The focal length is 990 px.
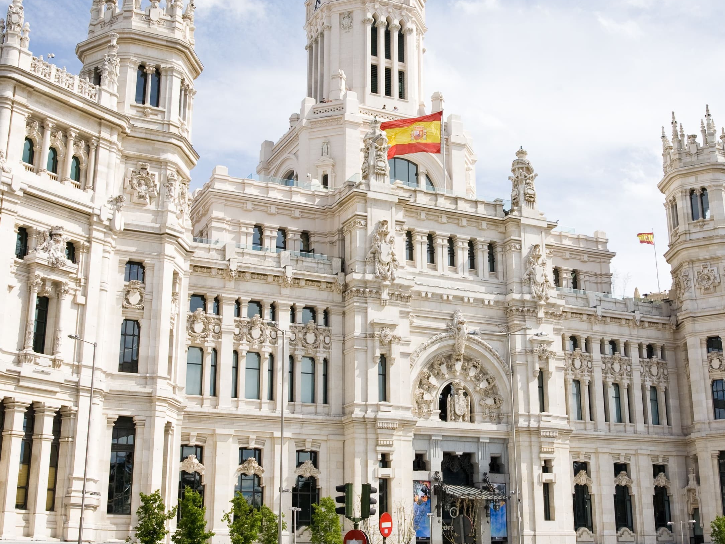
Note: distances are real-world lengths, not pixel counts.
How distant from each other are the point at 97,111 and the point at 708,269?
146 ft

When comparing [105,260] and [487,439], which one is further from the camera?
[487,439]

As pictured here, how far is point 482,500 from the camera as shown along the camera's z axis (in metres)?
62.3

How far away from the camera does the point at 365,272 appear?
63.0 metres

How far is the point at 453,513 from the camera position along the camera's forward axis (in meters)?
61.8

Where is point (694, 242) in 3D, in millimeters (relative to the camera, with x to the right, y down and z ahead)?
(24471, -2153, 71760)

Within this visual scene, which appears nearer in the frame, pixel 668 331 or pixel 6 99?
pixel 6 99

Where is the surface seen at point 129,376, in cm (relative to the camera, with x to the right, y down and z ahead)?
(-1196, 535, 5174)

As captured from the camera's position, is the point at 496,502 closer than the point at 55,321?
No

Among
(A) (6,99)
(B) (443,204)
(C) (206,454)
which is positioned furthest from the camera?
(B) (443,204)

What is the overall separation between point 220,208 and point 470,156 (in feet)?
78.5

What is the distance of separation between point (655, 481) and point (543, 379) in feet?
39.0

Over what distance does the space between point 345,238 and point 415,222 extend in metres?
5.00

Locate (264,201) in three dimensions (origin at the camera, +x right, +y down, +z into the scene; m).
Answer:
(-6.43, -4.69, 65.53)

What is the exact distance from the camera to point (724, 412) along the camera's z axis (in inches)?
2734

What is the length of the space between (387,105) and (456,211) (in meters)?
15.5

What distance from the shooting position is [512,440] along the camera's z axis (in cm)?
6464

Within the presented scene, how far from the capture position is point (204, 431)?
57.6 m

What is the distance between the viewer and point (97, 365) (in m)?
50.4

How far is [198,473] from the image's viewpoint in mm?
57204

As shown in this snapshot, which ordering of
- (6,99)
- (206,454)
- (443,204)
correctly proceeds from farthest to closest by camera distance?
(443,204)
(206,454)
(6,99)

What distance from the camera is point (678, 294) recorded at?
7393 cm

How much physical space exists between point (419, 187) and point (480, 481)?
20141mm
